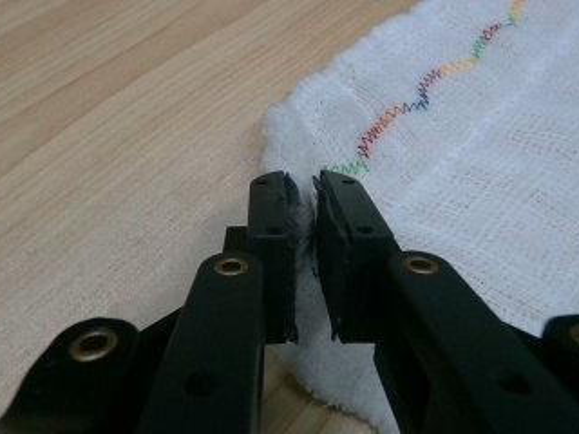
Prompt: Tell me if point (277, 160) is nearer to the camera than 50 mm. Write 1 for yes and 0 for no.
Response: 0

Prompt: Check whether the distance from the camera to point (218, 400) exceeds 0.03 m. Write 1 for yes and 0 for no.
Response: 1

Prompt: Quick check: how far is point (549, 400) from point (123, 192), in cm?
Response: 10.6 cm.

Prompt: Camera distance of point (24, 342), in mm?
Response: 93 mm.

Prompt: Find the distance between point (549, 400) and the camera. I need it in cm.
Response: 4.8 cm.

